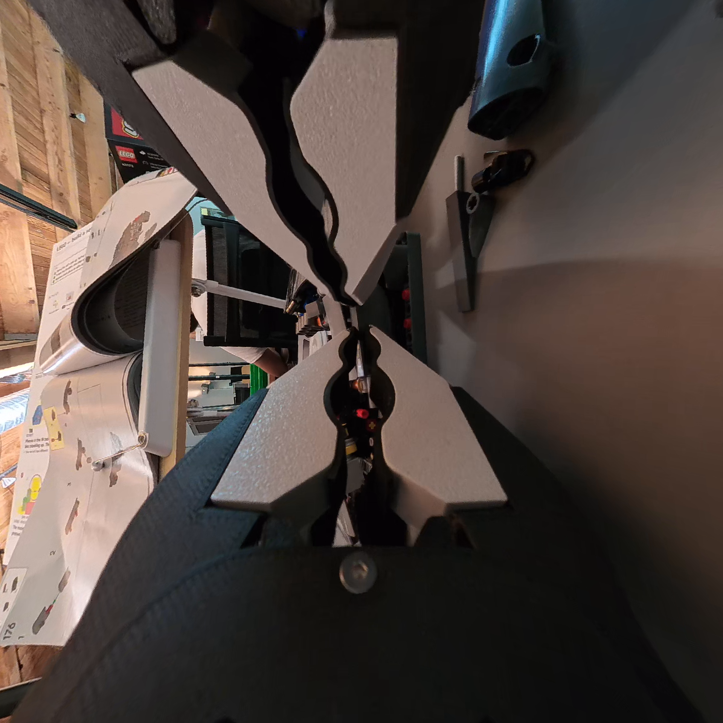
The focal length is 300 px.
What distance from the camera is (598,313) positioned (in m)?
0.083

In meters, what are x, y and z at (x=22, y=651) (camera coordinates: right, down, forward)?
(-3.696, 3.162, 3.306)

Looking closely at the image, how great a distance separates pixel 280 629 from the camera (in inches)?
1.70

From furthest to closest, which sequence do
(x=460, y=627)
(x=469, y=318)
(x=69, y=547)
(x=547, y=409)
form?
1. (x=69, y=547)
2. (x=469, y=318)
3. (x=547, y=409)
4. (x=460, y=627)

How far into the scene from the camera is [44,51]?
4.103 m

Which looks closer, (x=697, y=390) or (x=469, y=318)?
(x=697, y=390)

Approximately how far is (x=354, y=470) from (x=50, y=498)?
1.260 ft

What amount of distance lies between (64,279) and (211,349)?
4466 millimetres

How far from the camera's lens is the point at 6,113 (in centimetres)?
312.0

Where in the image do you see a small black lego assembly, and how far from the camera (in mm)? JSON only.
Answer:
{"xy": [362, 412], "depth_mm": 165}

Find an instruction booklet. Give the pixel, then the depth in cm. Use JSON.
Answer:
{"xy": [78, 391], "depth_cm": 31.3}

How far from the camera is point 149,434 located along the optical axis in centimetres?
26.1

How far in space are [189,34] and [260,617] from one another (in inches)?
4.43

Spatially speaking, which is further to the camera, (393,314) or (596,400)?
(393,314)

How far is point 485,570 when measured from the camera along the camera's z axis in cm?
4.9

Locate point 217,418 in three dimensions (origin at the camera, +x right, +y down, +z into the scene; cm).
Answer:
(-34.8, 13.8, 73.2)

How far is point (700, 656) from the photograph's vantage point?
64 mm

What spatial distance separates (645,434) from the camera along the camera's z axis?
73 mm

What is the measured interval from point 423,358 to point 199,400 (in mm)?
4431

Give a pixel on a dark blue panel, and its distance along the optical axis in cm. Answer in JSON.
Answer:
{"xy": [508, 66], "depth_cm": 9.4}

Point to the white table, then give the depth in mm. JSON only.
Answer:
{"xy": [586, 352], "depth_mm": 86}
